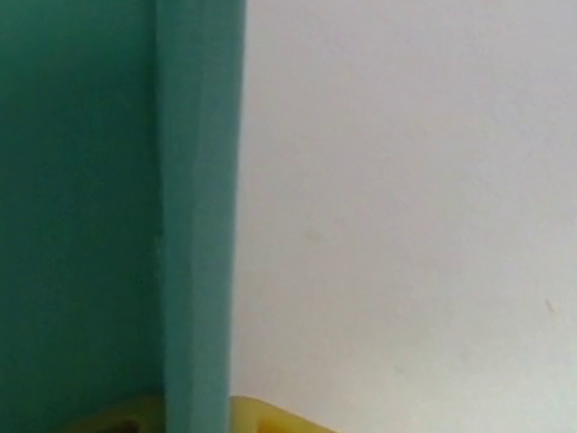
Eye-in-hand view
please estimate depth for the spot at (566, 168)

4.9 inches.

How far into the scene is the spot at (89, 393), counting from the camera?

3.8 inches.

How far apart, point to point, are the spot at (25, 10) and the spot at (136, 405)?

2.2 inches.

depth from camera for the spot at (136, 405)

3.5 inches.

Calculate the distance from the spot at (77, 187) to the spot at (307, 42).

1.5 inches.

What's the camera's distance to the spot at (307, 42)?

3.7 inches.

